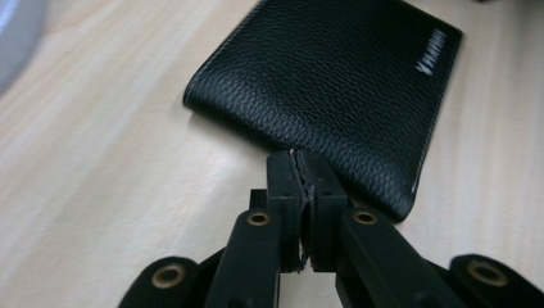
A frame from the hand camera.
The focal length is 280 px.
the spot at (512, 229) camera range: 4.7 in
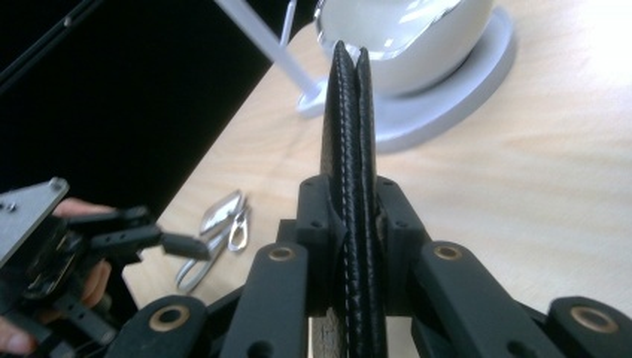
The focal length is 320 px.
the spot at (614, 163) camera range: 6.3 in
